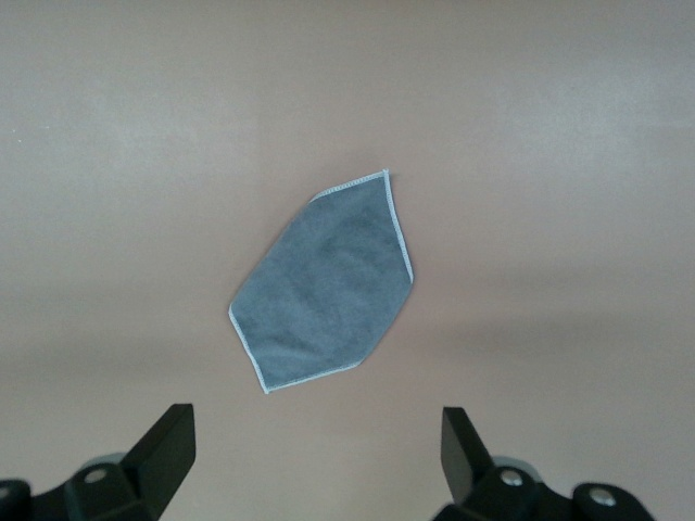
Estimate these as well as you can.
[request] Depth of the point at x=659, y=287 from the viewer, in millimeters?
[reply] 547 millimeters
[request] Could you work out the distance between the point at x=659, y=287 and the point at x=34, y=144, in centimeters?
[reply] 81.9 centimeters
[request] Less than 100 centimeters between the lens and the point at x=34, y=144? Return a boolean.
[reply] true
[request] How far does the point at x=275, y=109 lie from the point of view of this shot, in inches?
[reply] 20.2 inches
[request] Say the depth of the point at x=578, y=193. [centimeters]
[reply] 52.9 centimeters
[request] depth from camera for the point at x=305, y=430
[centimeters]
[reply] 57.9 centimeters
